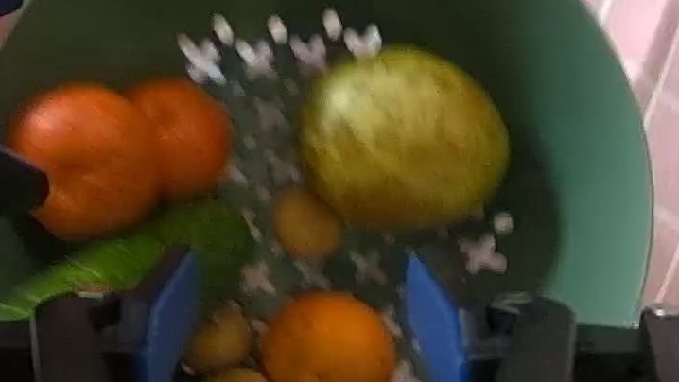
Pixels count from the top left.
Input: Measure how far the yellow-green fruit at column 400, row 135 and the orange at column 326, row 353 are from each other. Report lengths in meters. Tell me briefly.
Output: 0.070 metres
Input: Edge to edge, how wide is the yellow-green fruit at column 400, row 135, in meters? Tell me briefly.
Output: Looks like 0.061 metres.
